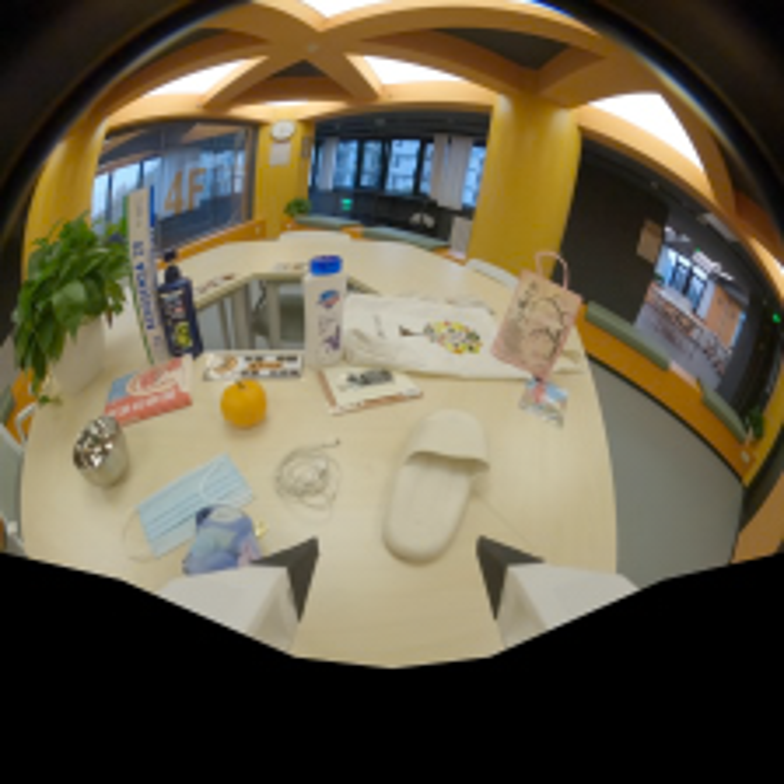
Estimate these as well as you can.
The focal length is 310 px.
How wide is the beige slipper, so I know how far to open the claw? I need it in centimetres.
8.9 cm
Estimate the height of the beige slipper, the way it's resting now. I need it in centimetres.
5.2 cm
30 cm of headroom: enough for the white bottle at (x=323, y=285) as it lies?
yes
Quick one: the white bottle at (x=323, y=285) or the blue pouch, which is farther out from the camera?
the white bottle
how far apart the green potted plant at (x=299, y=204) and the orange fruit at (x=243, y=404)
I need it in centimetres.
473.4 cm
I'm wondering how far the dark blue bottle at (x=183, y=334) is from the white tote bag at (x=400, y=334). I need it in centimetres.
47.0 cm
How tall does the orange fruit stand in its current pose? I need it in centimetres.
6.3 cm
